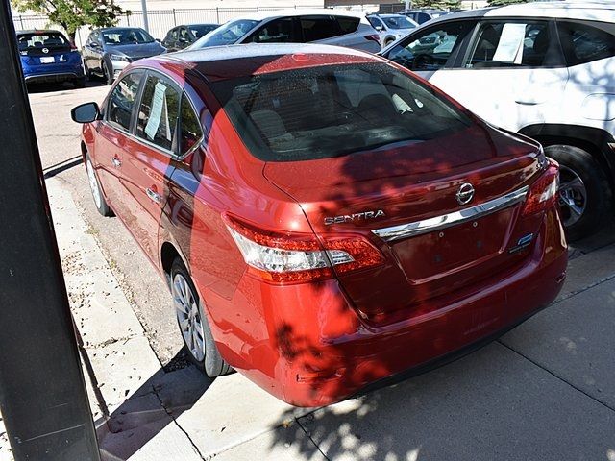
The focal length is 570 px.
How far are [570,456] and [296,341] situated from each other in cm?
134

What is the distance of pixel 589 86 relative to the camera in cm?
424

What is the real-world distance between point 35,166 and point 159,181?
125 cm

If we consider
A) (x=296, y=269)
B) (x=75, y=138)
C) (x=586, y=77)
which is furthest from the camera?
(x=75, y=138)

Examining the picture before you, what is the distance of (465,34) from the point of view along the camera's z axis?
5.29 meters

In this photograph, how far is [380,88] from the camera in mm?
3404

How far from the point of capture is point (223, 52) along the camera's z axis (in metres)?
3.67

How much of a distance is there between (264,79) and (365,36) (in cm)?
899

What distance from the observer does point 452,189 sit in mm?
2412

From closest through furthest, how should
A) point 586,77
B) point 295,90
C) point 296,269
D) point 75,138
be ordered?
1. point 296,269
2. point 295,90
3. point 586,77
4. point 75,138

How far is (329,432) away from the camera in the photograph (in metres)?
2.70

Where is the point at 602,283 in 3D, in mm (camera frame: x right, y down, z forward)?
(2020, 366, 3926)

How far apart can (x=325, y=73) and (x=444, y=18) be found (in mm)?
2689

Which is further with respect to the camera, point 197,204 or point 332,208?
point 197,204

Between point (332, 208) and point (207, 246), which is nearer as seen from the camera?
point (332, 208)

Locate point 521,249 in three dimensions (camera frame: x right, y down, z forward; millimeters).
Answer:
(1031, 90, 2760)

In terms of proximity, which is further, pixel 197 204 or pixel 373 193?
pixel 197 204

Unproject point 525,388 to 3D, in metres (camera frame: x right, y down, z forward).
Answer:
(1.12, 0.81, 2.94)

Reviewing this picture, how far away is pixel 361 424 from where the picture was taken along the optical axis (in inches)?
108

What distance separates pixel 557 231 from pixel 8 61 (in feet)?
8.36

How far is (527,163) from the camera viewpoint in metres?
2.72

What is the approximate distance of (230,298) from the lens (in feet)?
8.24

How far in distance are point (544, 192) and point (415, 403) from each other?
4.01 ft
